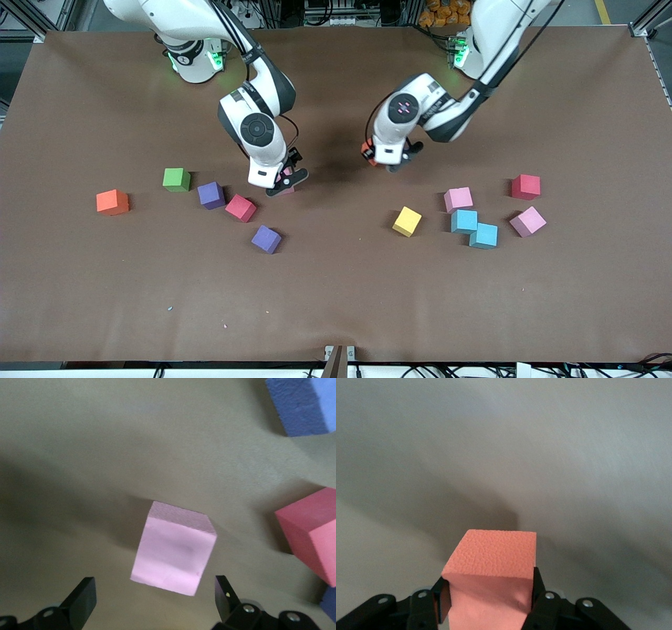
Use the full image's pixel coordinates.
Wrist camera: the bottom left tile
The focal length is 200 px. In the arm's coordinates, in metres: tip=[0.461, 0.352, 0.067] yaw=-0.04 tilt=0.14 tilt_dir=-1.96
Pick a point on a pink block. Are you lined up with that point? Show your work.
Pink block: at (174, 555)
Where the gripper would land: (157, 571)
Gap right in the image ≈ 0.015 m
Gap up in the image ≈ 0.016 m
Image right, in the arm's axes = (cos(yaw), sin(yaw)) = (cos(-0.04), sin(-0.04)) = (0.999, -0.040)
Image up, in the arm's axes = (-sin(yaw), cos(yaw)) = (0.040, 0.999)
Move = gap right · image right + gap up · image up = 0.015 · (0.999, -0.040) + 0.016 · (0.040, 0.999) = (0.016, 0.015) m
Goal = tip + move = (0.461, 0.352) + (0.016, 0.015) = (0.477, 0.367) m
Distance to move = √(0.016² + 0.015²) = 0.022 m
Lined up (within 0.02 m)? 0.022 ≥ 0.02, so no
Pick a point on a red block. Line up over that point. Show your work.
Red block: at (310, 535)
Where the gripper would land: (157, 571)
Gap right in the image ≈ 0.128 m
Gap up in the image ≈ 0.031 m
Image right, in the arm's axes = (cos(yaw), sin(yaw)) = (cos(-0.04), sin(-0.04)) = (0.999, -0.040)
Image up, in the arm's axes = (-sin(yaw), cos(yaw)) = (0.040, 0.999)
Move = gap right · image right + gap up · image up = 0.128 · (0.999, -0.040) + 0.031 · (0.040, 0.999) = (0.129, 0.026) m
Goal = tip + move = (0.461, 0.352) + (0.129, 0.026) = (0.590, 0.378) m
Distance to move = √(0.129² + 0.026²) = 0.132 m
Lined up to begin with (within 0.02 m)? 0.132 ≥ 0.02, so no
